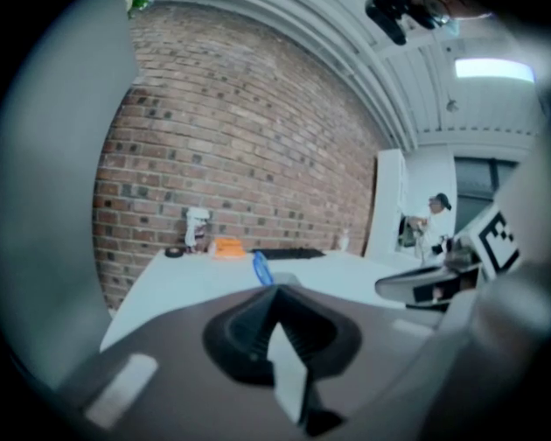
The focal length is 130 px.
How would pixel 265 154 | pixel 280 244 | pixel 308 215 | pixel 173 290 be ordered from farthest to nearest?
pixel 308 215 → pixel 280 244 → pixel 265 154 → pixel 173 290

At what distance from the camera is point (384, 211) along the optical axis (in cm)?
117.7

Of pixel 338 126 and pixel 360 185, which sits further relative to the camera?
pixel 360 185

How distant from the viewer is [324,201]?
899 millimetres

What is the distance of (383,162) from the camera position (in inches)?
47.00

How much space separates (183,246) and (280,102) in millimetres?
917

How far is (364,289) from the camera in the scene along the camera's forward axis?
419 millimetres

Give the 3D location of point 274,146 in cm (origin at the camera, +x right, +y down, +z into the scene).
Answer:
(-0.7, -39.5, 64.9)

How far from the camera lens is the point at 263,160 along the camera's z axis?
633 millimetres

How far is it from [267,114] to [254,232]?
64.1 centimetres

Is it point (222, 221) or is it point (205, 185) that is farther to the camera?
point (222, 221)

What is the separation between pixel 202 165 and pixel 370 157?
165.7 cm

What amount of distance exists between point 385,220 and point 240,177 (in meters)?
1.46

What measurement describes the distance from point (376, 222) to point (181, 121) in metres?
1.78

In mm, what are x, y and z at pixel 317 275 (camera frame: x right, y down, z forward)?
(177, 229, 515)

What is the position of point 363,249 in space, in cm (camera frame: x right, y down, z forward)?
(104.8, 35.2, 138.9)

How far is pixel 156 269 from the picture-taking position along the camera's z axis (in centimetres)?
31.1

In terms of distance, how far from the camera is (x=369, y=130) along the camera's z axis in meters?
1.20

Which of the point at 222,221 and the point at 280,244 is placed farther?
the point at 280,244

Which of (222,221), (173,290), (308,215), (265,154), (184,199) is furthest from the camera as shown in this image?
(308,215)

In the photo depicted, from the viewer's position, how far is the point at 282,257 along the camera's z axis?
622 millimetres

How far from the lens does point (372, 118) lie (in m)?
1.25

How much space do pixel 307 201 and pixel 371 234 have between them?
3.315 feet
